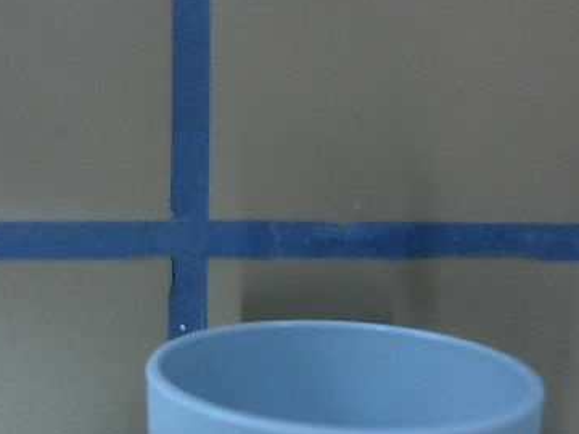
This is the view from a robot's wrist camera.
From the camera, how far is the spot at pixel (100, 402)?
19.4 centimetres
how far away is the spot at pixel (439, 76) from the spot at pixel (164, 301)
9.3 centimetres
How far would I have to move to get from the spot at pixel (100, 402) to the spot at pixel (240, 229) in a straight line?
5.8 centimetres
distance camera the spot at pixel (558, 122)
19.7 centimetres
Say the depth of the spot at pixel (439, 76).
19.7 centimetres
